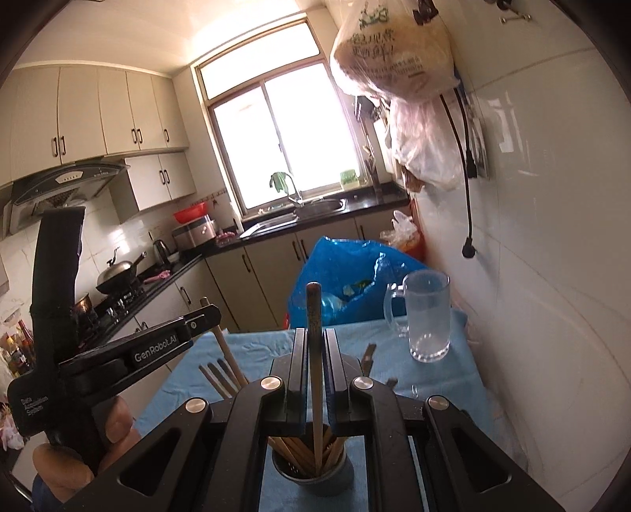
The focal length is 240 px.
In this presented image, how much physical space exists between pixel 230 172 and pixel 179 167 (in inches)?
19.18

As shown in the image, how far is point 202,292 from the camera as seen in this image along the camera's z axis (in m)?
1.588

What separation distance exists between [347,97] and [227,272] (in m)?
1.638

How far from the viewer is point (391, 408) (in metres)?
0.066

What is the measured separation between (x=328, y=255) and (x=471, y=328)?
1.721 ft

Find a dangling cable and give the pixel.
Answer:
[469, 236]

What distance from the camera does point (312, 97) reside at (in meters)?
1.607

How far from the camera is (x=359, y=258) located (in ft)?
2.571

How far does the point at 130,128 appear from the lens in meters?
1.151

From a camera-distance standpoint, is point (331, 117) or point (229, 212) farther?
point (229, 212)

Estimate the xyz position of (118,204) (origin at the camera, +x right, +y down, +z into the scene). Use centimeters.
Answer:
(-147.8, -52.9, 136.8)

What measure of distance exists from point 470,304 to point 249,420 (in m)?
0.740

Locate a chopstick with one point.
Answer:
[316, 394]

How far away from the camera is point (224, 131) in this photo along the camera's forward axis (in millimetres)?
1855

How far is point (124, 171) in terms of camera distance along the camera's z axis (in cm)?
114.5

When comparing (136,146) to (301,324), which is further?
(136,146)

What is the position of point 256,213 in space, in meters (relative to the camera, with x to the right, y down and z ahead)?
(-0.488, -0.536, 2.106)

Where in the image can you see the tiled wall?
[552,276]

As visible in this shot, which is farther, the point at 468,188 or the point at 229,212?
the point at 229,212

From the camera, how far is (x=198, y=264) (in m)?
1.594
